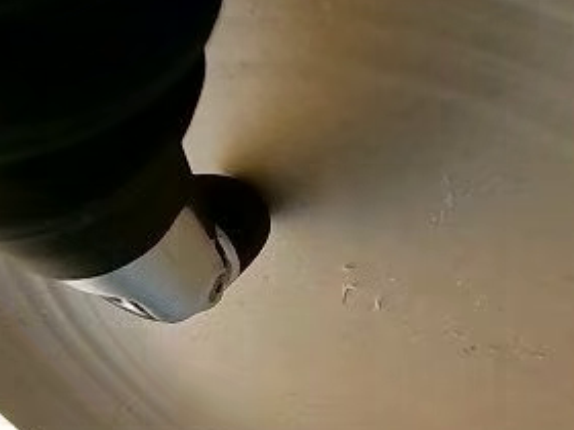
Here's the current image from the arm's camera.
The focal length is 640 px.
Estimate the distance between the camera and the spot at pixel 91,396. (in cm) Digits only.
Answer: 19
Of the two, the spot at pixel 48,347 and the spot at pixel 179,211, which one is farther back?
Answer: spot at pixel 48,347
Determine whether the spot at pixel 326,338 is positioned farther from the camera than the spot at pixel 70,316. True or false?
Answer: False
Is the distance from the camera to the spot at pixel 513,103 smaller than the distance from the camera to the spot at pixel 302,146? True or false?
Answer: True
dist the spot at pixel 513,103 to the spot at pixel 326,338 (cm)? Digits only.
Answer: 7
